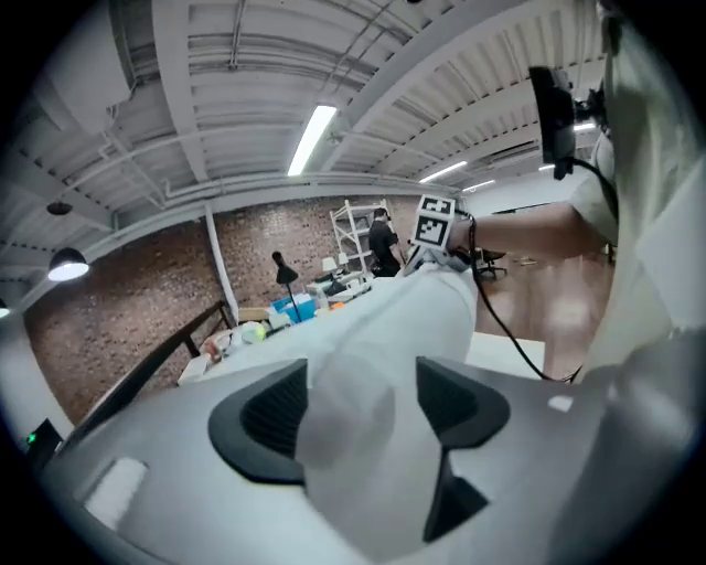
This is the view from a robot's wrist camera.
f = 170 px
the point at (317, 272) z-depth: 307 cm
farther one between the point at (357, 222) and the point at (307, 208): the point at (357, 222)
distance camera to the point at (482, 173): 430 cm
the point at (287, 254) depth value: 278 cm
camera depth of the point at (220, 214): 216 cm
